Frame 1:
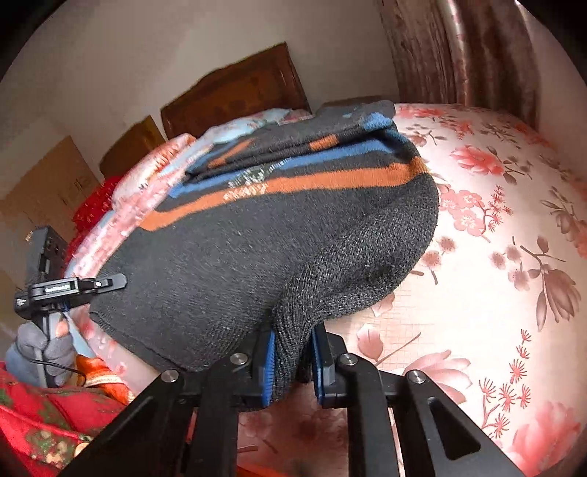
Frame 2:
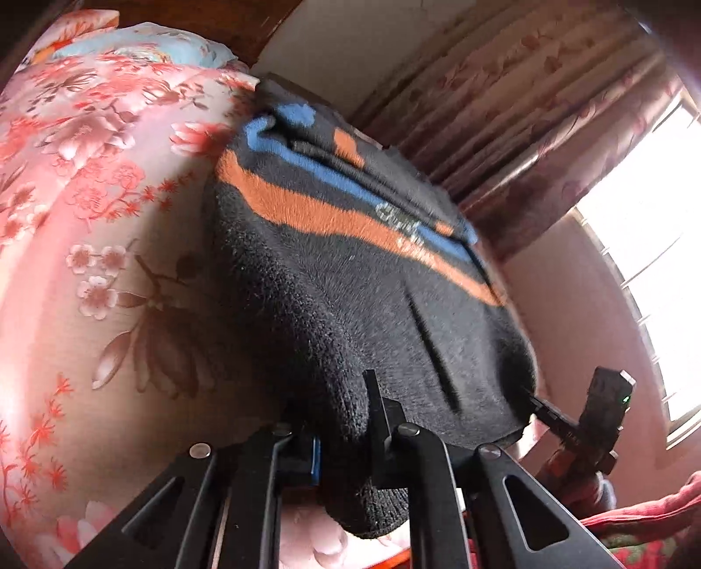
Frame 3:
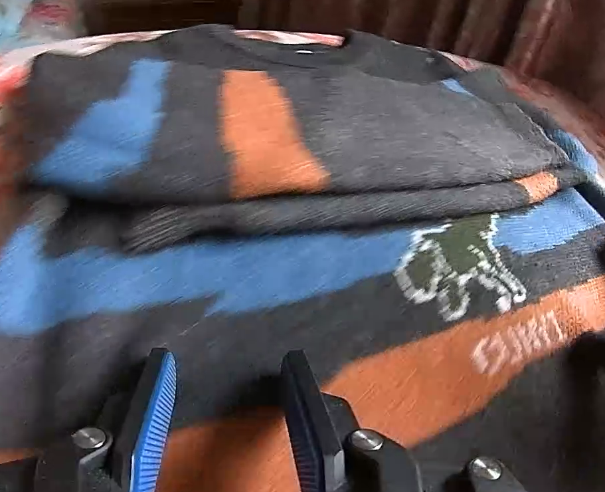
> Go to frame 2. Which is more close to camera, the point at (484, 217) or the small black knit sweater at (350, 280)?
The small black knit sweater at (350, 280).
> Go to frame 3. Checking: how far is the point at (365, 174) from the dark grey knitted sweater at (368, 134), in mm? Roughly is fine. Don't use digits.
Forty-one millimetres.
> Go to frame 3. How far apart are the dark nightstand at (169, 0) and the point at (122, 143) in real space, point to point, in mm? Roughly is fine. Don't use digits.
One thousand two hundred twenty-five millimetres.
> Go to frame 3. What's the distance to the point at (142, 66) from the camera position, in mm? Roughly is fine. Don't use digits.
Two hundred twenty-two millimetres.
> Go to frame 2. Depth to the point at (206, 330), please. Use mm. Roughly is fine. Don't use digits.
One hundred twelve millimetres.
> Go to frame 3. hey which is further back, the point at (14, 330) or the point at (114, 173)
The point at (114, 173).
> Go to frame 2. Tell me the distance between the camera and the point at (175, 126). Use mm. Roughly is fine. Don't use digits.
One hundred fifty-four millimetres.
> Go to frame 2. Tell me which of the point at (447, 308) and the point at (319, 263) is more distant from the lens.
The point at (447, 308).
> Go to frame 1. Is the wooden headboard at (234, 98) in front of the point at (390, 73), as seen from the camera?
No.
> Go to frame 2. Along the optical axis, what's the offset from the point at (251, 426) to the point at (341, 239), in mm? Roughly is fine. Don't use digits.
Ninety-three millimetres.
